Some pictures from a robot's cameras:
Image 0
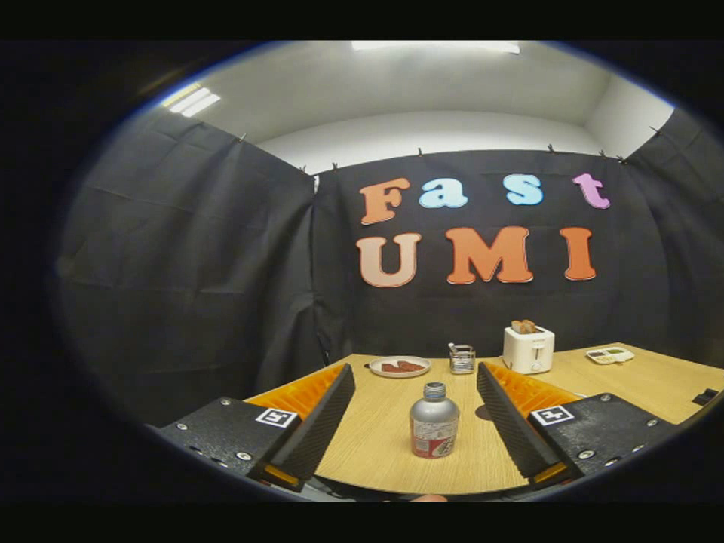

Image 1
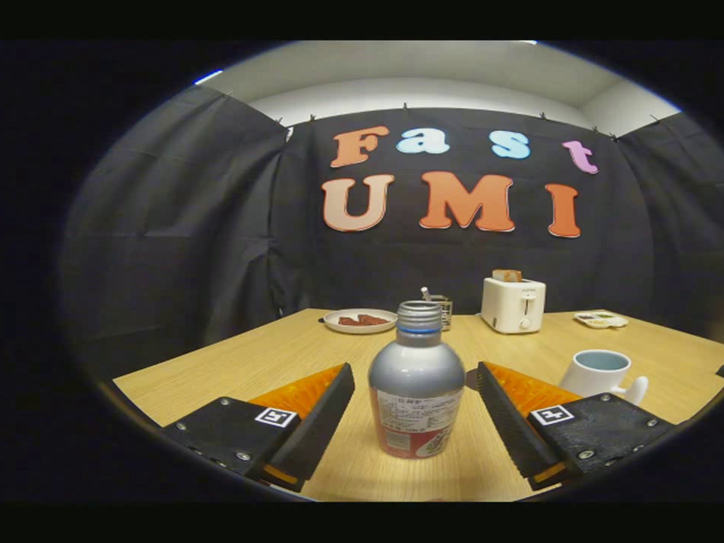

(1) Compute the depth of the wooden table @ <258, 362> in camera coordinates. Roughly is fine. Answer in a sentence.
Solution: From the lens, the wooden table @ <258, 362> is about 42 centimeters away.
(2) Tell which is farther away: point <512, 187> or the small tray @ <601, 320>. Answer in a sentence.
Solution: When point <512, 187> and the small tray @ <601, 320> are compared by camera distance, the farther is point <512, 187>.
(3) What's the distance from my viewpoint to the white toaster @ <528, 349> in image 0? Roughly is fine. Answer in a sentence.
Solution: Looking through the camera, the white toaster @ <528, 349> in image 0 is about 55 centimeters away.
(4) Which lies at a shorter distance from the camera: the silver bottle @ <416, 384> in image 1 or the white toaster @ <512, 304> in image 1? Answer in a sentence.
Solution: Comparing how far the silver bottle @ <416, 384> in image 1 and the white toaster @ <512, 304> in image 1 are from the camera, the nearer is the silver bottle.
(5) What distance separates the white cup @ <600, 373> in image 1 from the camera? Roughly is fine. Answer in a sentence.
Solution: The white cup @ <600, 373> in image 1 appears at a camera distance of 14 centimeters.
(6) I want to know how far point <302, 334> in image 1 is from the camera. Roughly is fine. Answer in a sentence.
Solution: Point <302, 334> in image 1 sits 64 centimeters from the camera.
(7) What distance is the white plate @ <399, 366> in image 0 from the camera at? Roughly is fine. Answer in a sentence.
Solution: The distance from the camera to the white plate @ <399, 366> in image 0 is 85 centimeters.
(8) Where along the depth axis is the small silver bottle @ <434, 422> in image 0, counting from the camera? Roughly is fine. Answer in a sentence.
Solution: The depth of the small silver bottle @ <434, 422> in image 0 is 28 centimeters.
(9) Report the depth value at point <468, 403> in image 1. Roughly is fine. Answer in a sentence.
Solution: The camera sees point <468, 403> in image 1 at a depth of 26 centimeters.
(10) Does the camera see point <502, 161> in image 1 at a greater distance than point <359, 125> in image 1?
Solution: No
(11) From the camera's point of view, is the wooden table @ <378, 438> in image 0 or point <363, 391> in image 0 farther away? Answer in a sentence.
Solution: Of point <363, 391> in image 0 and the wooden table @ <378, 438> in image 0, the more remote from the camera is point <363, 391> in image 0.
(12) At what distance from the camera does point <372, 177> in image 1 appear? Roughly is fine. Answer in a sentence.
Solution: Relative to the camera, point <372, 177> in image 1 sits at a depth of 103 centimeters.
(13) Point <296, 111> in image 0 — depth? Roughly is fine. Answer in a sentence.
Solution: Point <296, 111> in image 0 lies at roughly 174 centimeters from the camera.
